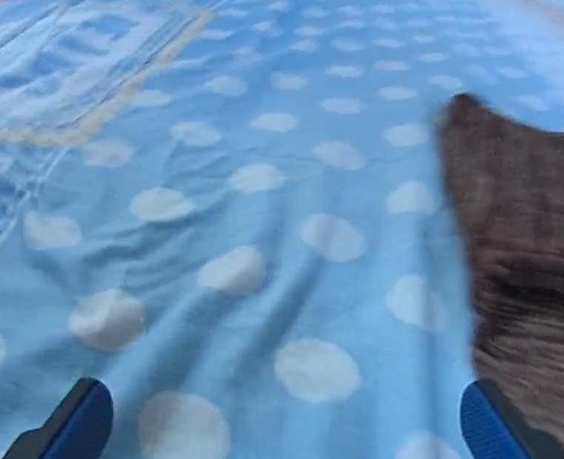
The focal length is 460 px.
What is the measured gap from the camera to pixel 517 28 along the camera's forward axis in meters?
0.623

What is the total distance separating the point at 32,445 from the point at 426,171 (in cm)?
24.7

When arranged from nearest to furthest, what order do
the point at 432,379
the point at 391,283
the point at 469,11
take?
the point at 432,379 → the point at 391,283 → the point at 469,11

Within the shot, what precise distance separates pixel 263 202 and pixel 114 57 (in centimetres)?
22.8

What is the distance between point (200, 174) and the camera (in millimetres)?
239

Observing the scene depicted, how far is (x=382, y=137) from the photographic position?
291 mm

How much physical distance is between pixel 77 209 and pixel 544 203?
0.827 feet

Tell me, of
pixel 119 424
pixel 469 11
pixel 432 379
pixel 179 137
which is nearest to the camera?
pixel 119 424

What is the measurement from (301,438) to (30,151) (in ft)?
0.716

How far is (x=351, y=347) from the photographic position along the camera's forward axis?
168 millimetres

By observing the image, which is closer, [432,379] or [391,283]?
[432,379]

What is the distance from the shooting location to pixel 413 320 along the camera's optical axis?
0.584ft

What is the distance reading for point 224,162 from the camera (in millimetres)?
251

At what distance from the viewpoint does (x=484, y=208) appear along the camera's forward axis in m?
0.219

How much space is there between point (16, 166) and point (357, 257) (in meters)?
0.194

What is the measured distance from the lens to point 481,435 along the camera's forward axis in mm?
93

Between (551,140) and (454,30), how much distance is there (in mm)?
310

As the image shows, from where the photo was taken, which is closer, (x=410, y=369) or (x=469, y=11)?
(x=410, y=369)

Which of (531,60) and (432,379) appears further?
(531,60)

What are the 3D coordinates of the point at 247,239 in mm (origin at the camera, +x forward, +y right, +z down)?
(206, -16, 4)

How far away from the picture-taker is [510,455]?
7.7 cm

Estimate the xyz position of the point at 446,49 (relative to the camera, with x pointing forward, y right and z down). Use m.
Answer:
(0.449, 0.180, -0.201)

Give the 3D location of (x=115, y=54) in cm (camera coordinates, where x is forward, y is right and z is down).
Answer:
(35.7, -14.5, -15.5)
